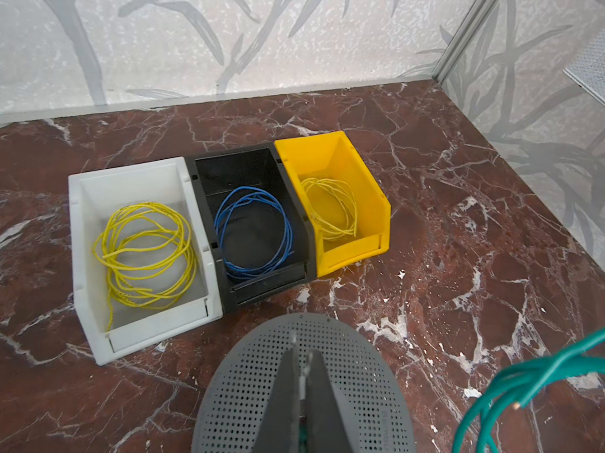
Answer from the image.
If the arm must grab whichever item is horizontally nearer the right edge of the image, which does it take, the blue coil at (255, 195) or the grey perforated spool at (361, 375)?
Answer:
The grey perforated spool
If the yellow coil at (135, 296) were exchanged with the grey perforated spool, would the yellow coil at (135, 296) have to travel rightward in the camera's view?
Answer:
Yes
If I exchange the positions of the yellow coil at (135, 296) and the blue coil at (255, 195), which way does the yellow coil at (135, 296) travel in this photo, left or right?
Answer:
Right
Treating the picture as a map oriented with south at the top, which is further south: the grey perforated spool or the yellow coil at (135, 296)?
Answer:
The yellow coil
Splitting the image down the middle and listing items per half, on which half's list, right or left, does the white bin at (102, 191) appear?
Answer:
Left
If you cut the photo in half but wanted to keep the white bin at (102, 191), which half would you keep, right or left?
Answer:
Left
